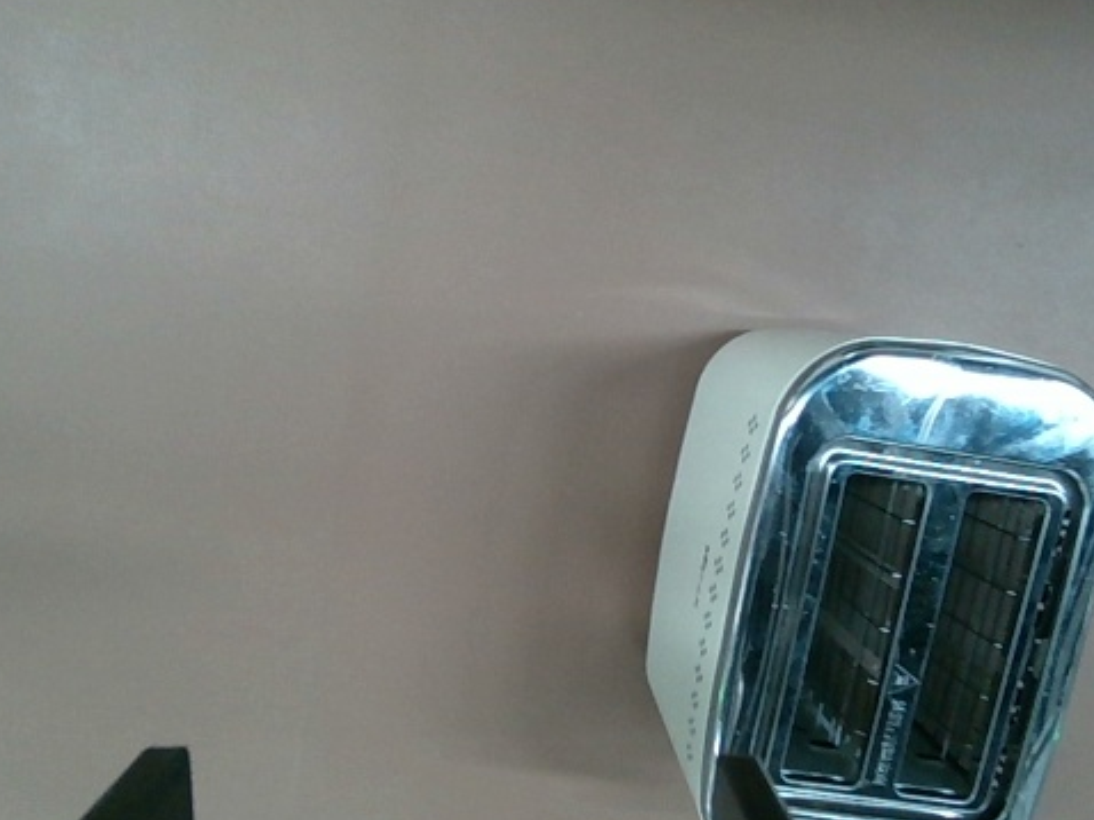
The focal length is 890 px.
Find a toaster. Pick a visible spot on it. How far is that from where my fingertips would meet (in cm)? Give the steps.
Where the fingertips would meet: at (460, 773), depth ≈ 16.4 cm
Toaster: at (891, 505), depth ≈ 37.9 cm
Ahead = object depth − fingertip depth = 37.9 − 16.4 = 21.5 cm
Right of the fingertips ≈ 17.1 cm
Down from the fingertips ≈ -3.6 cm
Distance = √(ahead² + right² + down²) = √(21.5² + 17.1² + (-3.6)²) = 27.7 cm
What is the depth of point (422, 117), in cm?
51.0
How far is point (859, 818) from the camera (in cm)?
38.8
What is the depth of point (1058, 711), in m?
0.388
